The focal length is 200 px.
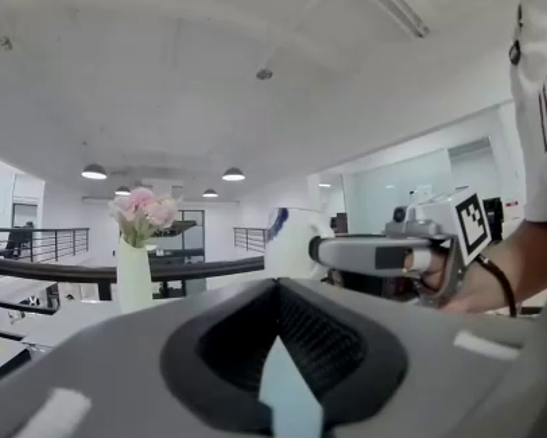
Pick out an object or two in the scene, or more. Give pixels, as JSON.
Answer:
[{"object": "cup", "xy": [291, 245]}]

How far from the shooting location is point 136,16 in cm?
131.4

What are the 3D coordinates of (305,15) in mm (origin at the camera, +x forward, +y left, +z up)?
(1573, -376, 2242)

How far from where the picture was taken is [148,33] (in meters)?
1.588

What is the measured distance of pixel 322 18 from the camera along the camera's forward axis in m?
1.607

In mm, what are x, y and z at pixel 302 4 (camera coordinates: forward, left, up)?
(1433, -330, 2249)

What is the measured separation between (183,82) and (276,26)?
178.3cm

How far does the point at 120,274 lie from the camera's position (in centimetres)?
37.9

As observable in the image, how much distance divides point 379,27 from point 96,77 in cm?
424.7

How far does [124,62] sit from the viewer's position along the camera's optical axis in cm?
197.5

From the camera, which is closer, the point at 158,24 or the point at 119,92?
the point at 158,24

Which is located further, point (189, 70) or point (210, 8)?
point (189, 70)

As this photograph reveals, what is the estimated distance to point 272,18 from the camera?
1618 millimetres

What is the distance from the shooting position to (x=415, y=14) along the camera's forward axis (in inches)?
52.04

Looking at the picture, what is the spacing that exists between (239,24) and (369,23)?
159.6 centimetres

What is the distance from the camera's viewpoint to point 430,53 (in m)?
1.717

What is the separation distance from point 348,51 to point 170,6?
7.691 feet
